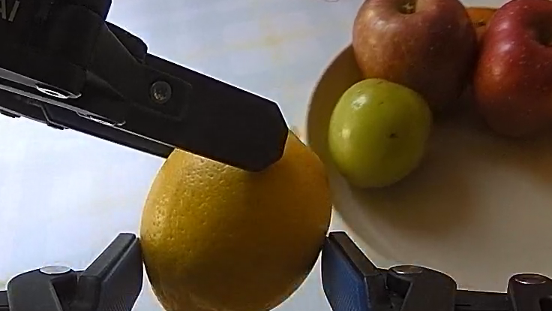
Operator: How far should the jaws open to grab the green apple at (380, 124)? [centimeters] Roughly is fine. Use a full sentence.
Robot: To fit around the green apple at (380, 124), the fingers should spread 4 cm.
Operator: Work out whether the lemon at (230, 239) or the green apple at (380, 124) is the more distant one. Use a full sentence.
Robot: In terms of distance to the camera, between the lemon at (230, 239) and the green apple at (380, 124) the larger belongs to the green apple.
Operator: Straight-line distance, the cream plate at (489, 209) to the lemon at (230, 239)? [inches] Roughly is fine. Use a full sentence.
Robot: As the crow flies, the cream plate at (489, 209) to the lemon at (230, 239) is 6 in.
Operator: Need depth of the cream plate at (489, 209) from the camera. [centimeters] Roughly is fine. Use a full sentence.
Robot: From where the picture was taken, the cream plate at (489, 209) is about 23 cm away.
